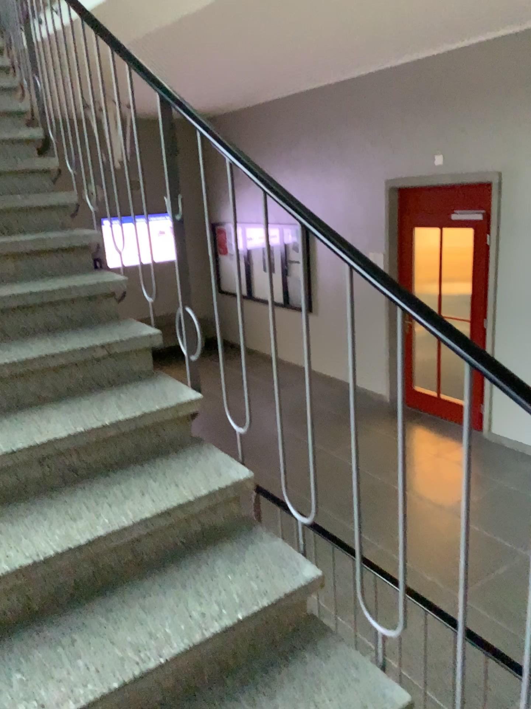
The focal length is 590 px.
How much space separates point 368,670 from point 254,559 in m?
0.38

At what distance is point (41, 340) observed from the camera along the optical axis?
207cm

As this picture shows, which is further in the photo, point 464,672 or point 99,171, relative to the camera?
point 464,672

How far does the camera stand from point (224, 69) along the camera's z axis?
4.79 m

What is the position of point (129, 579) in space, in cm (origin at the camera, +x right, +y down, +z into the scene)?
(-35, 60, 152)

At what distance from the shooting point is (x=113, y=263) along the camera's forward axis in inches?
82.0

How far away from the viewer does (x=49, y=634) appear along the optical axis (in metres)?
1.34

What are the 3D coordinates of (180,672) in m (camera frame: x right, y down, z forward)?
(-0.19, 0.72, 1.30)

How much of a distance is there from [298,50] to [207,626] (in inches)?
174

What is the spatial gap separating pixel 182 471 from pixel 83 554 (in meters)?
0.40

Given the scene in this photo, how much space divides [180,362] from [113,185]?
0.76 meters

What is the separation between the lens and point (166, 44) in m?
4.05

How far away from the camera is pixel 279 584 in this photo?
4.85 feet

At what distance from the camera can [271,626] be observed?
1459 mm

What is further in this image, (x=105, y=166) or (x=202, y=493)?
(x=105, y=166)

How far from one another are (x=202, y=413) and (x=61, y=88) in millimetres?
1763

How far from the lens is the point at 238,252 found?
1.56 m

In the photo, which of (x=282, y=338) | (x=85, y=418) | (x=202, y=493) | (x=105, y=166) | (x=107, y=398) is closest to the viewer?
(x=282, y=338)

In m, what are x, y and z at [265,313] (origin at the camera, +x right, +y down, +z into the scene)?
(0.00, -0.09, 1.52)

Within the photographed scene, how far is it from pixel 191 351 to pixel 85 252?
82cm

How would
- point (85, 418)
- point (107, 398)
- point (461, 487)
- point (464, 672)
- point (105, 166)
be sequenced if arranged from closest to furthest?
point (461, 487), point (85, 418), point (107, 398), point (105, 166), point (464, 672)

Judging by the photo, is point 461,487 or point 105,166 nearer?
point 461,487

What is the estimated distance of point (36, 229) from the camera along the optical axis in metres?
2.54
